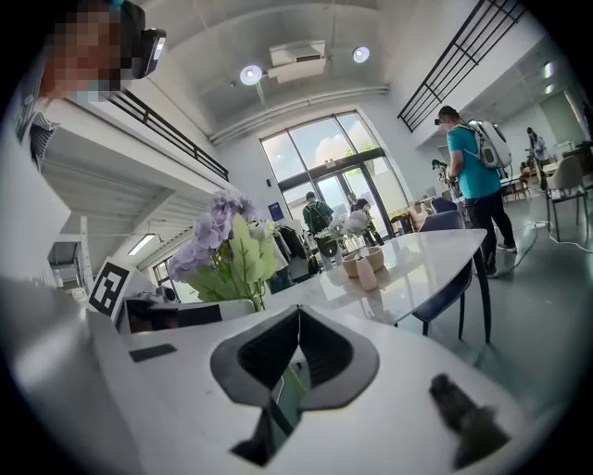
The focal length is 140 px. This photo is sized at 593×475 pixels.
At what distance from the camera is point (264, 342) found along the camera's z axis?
2.60 inches

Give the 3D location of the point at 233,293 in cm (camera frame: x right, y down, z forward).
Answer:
(-7.5, 6.3, 14.4)

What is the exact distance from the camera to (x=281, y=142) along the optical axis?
3431 mm

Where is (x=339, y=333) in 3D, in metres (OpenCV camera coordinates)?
(0.021, 0.050, 0.064)

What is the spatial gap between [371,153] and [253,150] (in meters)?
3.28

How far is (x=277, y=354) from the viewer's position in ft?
0.25

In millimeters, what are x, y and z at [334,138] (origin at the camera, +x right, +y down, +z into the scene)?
(1000, -2838, 3470)

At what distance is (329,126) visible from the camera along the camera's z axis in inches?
135.90

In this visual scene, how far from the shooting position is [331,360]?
0.07m

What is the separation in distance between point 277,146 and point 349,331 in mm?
4281

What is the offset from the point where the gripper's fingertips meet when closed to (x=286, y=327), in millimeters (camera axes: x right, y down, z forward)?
(-1, 8, -21)

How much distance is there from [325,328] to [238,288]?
0.364 feet

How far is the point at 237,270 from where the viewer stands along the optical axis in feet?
0.48

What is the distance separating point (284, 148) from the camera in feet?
11.29

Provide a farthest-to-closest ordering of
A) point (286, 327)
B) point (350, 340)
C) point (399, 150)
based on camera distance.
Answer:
point (399, 150) → point (286, 327) → point (350, 340)

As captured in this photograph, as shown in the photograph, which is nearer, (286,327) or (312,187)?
(286,327)

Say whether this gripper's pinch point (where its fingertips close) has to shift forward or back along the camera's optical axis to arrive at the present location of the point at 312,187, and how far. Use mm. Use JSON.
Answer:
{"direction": "forward", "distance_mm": 3416}

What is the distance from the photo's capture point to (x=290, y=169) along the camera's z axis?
11.365 feet

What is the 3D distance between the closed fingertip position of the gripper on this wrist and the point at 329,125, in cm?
482.6

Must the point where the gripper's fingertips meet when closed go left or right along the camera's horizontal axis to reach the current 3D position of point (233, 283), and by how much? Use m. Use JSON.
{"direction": "left", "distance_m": 0.066}

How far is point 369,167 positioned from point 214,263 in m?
4.38

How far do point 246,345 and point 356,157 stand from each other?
4.41 metres

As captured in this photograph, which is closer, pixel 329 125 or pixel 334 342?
pixel 334 342

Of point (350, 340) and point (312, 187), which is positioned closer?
point (350, 340)

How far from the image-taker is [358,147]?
11.332 feet

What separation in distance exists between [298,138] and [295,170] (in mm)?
1001

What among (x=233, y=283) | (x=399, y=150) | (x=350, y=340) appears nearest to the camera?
(x=350, y=340)
